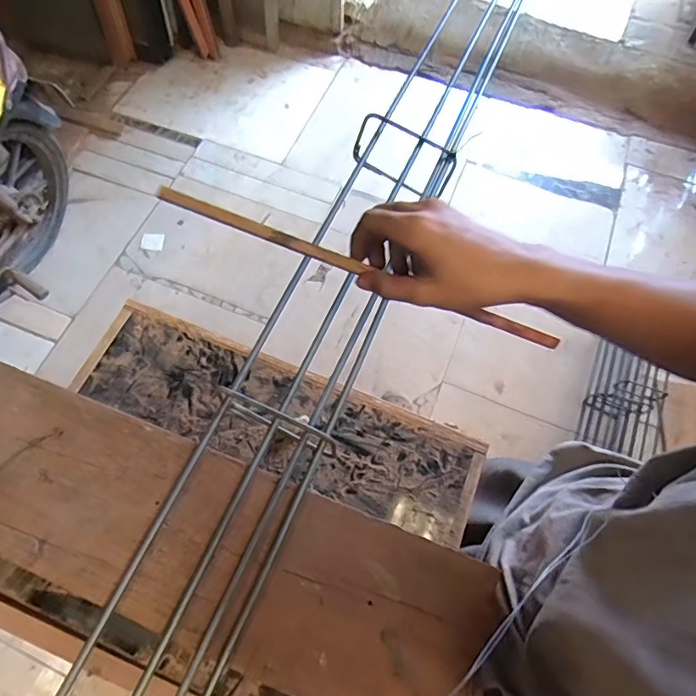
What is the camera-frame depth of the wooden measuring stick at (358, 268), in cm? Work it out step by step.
Opposite edges: (158, 192), (556, 344)
Real size across the view ~ 34.4 cm
Size in pixels = sqrt((556 - 158)**2 + (344 - 192)**2) = 426 px
Focal length ~ 480 px
Depth = focal length * real size / size in pixels = 480 * 34.4 / 426 = 38.8 cm
